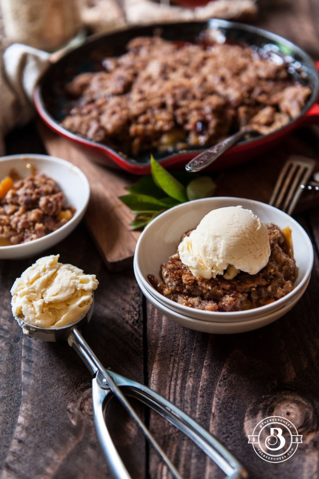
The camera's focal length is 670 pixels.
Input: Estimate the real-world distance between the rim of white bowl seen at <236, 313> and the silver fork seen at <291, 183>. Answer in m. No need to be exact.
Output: 0.19m
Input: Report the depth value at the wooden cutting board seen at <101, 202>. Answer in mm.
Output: 599mm
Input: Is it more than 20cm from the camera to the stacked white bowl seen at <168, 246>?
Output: Yes
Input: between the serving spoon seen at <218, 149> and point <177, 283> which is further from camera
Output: The serving spoon seen at <218, 149>
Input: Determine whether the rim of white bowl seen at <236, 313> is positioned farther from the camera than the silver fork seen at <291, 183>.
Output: No
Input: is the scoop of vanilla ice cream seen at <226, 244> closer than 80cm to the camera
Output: Yes
